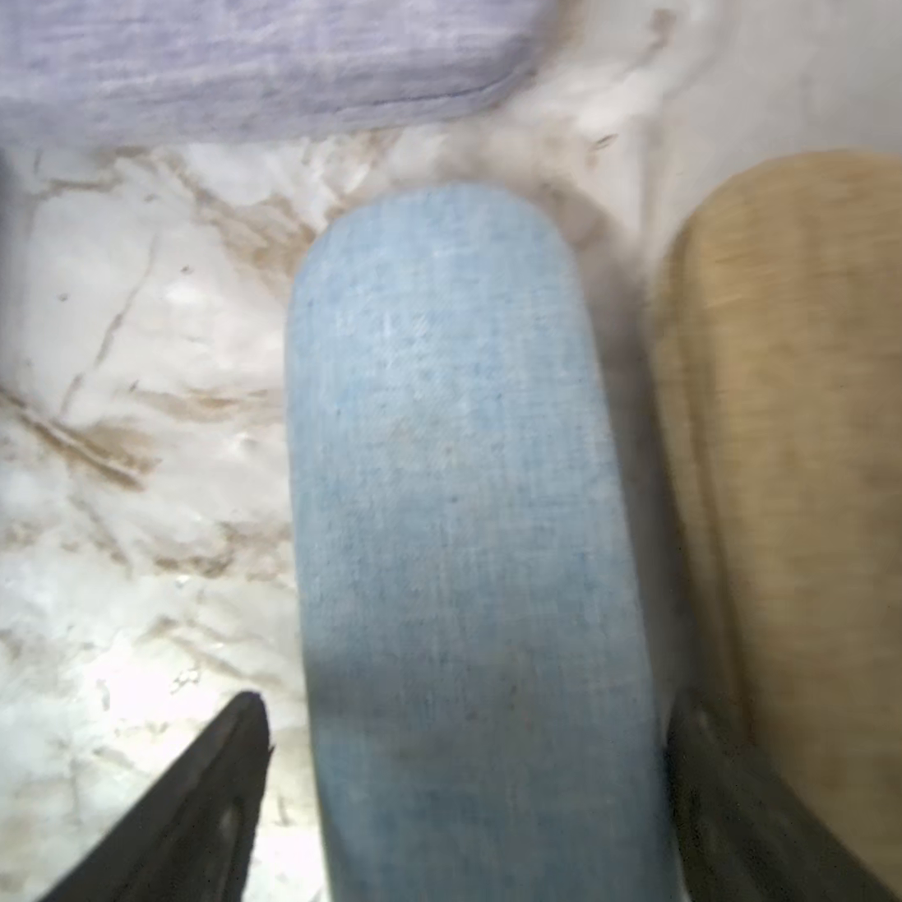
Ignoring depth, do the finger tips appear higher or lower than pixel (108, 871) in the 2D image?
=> higher
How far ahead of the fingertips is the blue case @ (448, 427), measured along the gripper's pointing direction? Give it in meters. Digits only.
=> 0.016
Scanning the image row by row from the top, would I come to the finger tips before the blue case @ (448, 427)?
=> no
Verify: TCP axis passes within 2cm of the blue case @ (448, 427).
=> no
